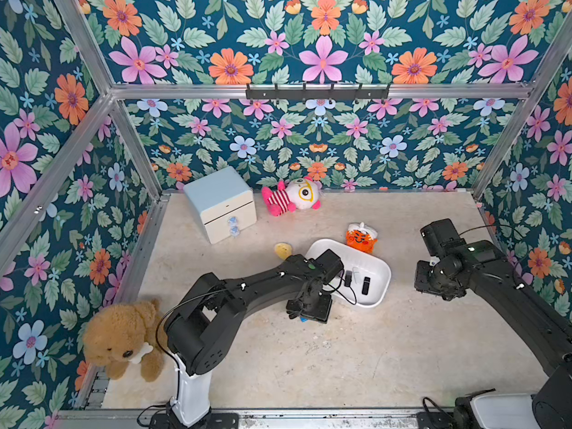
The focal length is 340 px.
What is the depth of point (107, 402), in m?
0.805
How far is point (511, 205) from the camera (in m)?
1.087
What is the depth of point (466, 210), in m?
1.188
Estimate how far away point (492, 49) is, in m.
0.878
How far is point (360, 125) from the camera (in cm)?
106.7
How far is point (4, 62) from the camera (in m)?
0.645
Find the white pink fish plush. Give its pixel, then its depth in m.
(291, 195), 1.126 m
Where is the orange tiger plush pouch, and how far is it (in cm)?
(362, 236), 103.4 cm
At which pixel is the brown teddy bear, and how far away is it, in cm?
(117, 336), 70.0 cm
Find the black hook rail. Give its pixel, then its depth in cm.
(276, 93), 93.8 cm
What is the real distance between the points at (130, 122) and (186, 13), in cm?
39.3
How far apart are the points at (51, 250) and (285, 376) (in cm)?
62.6
